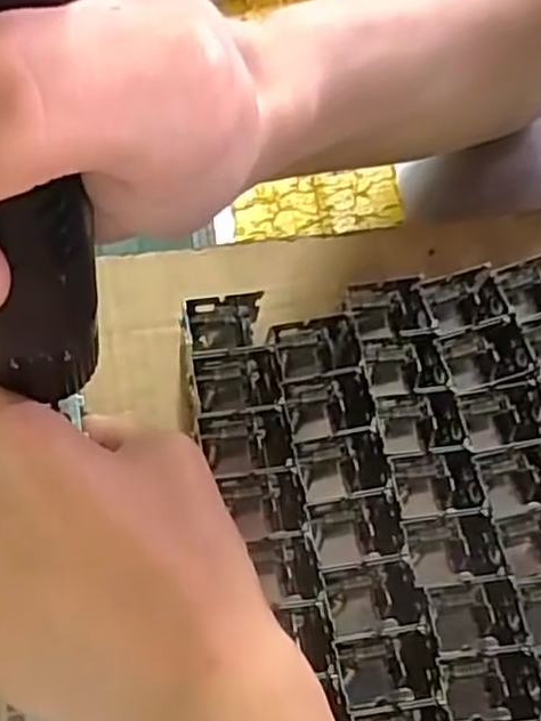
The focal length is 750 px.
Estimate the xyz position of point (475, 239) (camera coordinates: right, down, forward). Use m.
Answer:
(0.085, -0.048, 0.344)

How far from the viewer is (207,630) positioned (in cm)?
17.8

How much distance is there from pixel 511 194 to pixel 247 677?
285 millimetres

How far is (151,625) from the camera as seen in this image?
17.5cm

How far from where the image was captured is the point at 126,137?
0.375 ft

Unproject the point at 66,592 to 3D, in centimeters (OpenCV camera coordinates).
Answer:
(-5.1, 5.8, 17.7)

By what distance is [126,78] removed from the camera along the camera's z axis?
0.114 m

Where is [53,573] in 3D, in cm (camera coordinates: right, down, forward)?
(-5.5, 5.3, 17.9)

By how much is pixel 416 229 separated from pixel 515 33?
7.7 cm

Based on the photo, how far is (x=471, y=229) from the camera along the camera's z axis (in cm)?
34.6

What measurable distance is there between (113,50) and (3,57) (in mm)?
17

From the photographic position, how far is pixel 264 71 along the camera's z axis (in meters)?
0.184

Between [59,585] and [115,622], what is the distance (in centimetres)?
1.7

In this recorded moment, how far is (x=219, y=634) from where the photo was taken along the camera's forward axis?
17.8cm

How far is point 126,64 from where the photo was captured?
4.49 inches

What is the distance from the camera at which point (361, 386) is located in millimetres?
280
